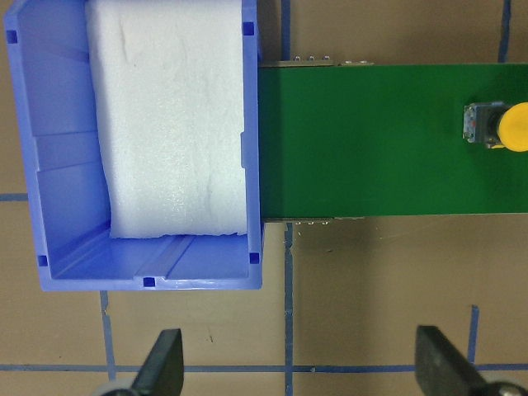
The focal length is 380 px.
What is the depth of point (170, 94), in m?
0.411
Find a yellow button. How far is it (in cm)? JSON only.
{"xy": [505, 128], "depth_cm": 31.1}
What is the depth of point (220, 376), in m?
0.520
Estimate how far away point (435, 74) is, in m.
0.368
